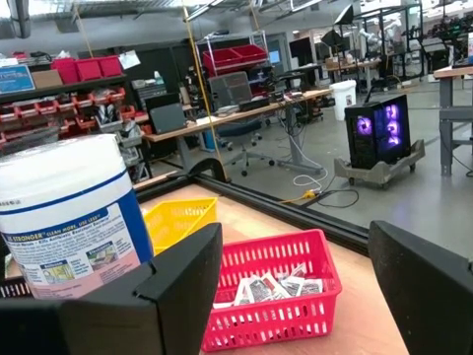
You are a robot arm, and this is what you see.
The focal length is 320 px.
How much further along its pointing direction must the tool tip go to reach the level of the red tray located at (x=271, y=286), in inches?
7.9 in.
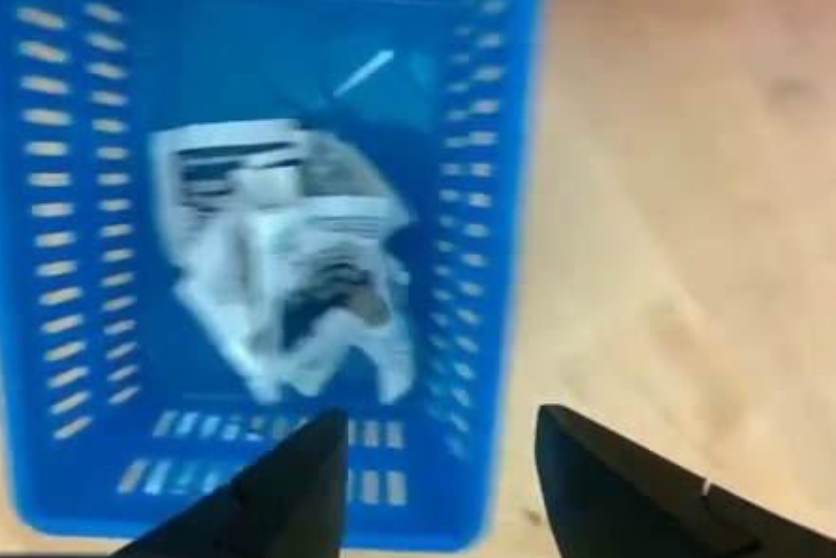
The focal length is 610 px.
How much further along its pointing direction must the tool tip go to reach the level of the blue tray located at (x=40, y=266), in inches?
1.6 in.
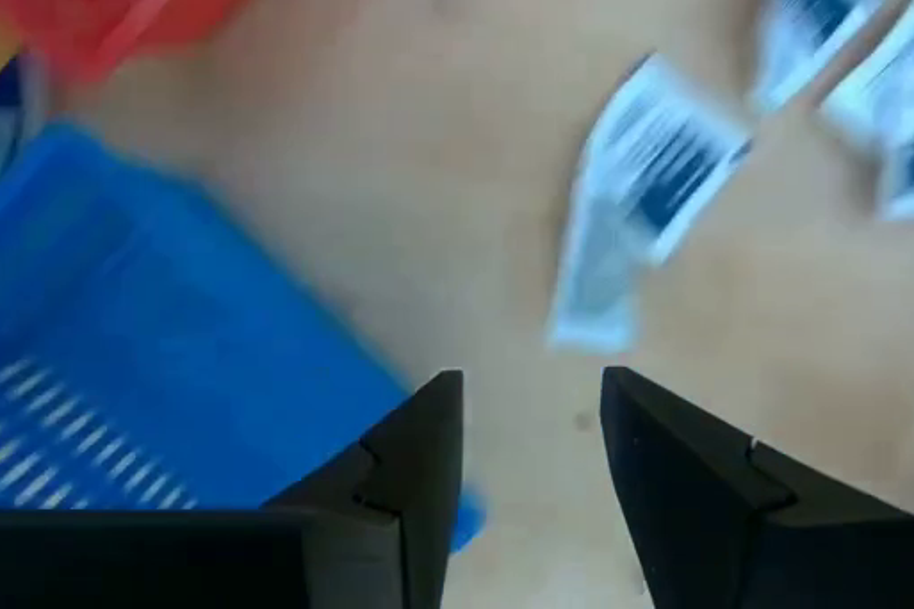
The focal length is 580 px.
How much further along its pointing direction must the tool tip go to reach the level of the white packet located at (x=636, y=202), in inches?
3.8 in.
